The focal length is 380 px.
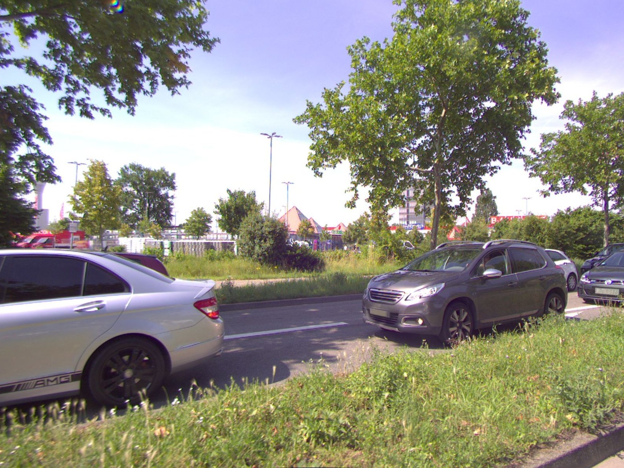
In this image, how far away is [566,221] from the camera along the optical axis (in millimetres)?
34004

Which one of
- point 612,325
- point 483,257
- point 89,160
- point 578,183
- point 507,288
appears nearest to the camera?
point 612,325

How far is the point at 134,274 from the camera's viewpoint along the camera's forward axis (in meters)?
3.71

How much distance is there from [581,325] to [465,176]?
1228cm

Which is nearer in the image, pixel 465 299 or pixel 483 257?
pixel 465 299

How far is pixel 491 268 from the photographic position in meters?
5.81

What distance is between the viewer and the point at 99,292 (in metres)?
3.48

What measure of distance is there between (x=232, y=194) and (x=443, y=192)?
27968 millimetres

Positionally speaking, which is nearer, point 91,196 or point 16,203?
point 16,203

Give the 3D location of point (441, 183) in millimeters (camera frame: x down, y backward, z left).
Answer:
(-2264, -17923, -6060)

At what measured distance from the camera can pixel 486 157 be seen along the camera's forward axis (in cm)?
1901

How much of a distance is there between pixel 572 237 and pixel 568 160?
1876cm

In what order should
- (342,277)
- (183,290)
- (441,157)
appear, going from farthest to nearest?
1. (441,157)
2. (342,277)
3. (183,290)

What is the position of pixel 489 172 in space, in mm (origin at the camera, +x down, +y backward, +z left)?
(-2718, -17522, -8127)

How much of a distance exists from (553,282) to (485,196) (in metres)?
11.1

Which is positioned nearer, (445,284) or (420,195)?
(445,284)

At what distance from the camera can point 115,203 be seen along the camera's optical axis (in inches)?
910

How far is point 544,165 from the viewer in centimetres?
2329

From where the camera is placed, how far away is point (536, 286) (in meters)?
6.66

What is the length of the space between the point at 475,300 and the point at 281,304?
529 cm

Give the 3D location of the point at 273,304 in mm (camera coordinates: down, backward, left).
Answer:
(1753, -9918, 976)

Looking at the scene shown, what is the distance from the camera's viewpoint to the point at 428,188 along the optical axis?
19295mm

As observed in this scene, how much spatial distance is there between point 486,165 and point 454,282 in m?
13.7
